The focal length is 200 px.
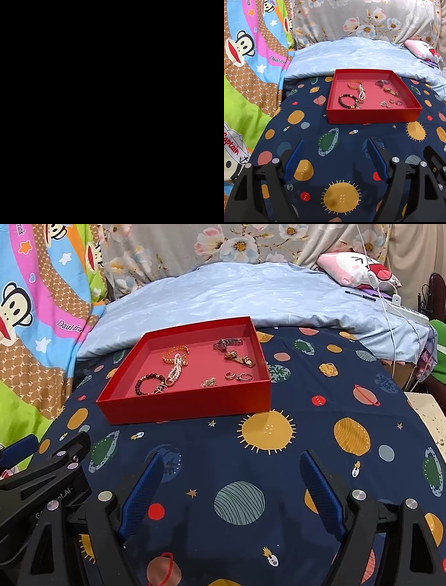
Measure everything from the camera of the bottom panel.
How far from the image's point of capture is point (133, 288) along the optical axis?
1056mm

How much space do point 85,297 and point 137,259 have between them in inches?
19.77

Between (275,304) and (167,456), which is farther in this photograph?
(275,304)

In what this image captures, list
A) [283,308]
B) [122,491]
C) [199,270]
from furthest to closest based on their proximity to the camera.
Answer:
[199,270] > [283,308] > [122,491]

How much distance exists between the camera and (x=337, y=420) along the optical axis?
0.234m

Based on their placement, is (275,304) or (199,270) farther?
(199,270)

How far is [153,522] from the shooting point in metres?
0.176

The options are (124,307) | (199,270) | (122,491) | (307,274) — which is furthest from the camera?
(199,270)

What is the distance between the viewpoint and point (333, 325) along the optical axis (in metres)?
0.429

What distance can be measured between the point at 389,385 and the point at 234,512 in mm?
318

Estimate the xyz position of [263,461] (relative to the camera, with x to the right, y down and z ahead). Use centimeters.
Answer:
(4.3, 6.2, 21.3)

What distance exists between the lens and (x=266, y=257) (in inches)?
37.23

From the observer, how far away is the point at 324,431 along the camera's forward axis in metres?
0.226

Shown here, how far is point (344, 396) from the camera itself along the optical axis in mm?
262

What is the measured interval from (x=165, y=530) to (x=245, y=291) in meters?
0.714

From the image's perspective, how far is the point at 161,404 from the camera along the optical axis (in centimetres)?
25.3

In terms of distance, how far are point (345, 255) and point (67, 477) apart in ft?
4.071

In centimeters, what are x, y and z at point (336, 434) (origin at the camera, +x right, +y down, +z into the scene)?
(13.7, 3.6, 22.0)

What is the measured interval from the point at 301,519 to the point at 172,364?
1.131ft

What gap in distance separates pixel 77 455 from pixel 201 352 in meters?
0.333

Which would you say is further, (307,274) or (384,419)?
(307,274)

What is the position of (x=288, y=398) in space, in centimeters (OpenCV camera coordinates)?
(9.0, -0.8, 27.6)

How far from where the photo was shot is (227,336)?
0.433m
